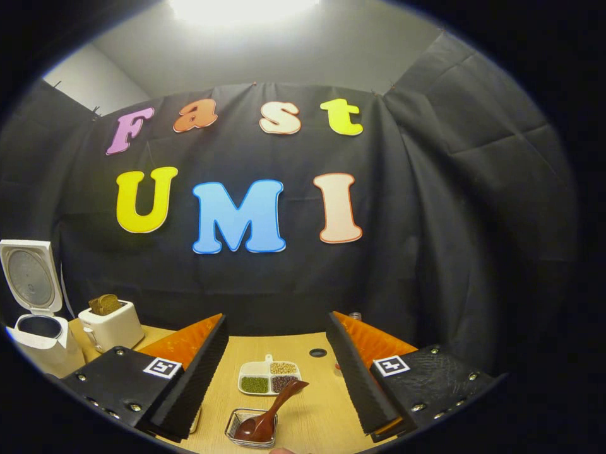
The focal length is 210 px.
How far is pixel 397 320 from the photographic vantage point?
647mm

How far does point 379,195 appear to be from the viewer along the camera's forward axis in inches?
31.41

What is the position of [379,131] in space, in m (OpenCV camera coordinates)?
(0.396, -0.530, 0.853)

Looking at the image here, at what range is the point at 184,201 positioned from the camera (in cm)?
68.7

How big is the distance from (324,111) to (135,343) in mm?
1385

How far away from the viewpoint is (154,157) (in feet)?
2.218

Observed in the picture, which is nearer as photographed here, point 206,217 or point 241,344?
point 241,344

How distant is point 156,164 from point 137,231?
0.339 meters

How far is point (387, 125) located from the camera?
850mm

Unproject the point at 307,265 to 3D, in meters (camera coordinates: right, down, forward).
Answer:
(0.020, 0.163, 0.743)

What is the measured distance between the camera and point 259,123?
0.792 meters

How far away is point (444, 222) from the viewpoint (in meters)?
0.597

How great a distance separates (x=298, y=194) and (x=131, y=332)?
33.57 inches

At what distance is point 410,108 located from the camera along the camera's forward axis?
29.79 inches

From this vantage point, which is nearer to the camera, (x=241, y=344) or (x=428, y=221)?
(x=241, y=344)

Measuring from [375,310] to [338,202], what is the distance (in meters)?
0.508

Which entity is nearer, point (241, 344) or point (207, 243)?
point (241, 344)
